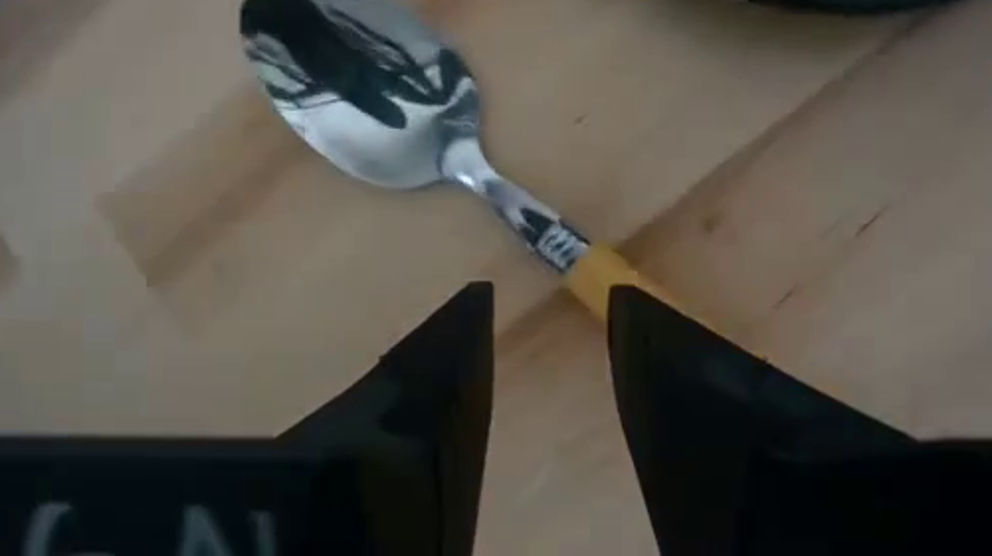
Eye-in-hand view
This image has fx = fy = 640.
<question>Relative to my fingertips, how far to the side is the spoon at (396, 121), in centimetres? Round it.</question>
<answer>4 centimetres to the left</answer>
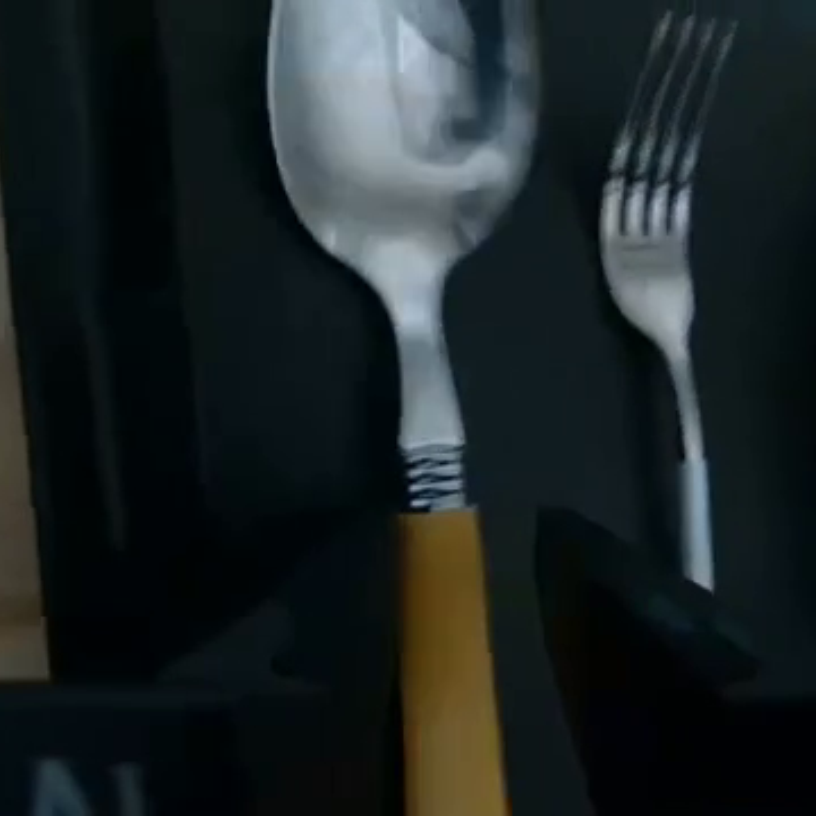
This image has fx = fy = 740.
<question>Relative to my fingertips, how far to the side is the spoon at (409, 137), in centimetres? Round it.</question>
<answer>1 centimetre to the left</answer>
